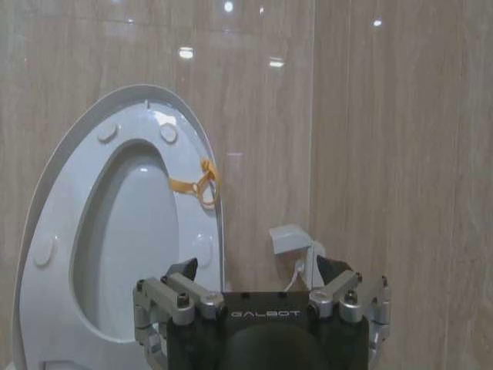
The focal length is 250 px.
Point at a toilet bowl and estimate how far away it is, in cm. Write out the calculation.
Location: (108, 223)
Edge pixels: (25, 227), (222, 227)
Size in pixels = 222 − 25 = 197 px
Actual size ≈ 38.5 cm
Distance from the camera = focal length × actual size ÷ size in pixels = 250 × 38.5 ÷ 197 = 48.9 cm
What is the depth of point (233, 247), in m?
0.836
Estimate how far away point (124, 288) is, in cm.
52.4
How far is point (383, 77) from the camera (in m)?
0.461
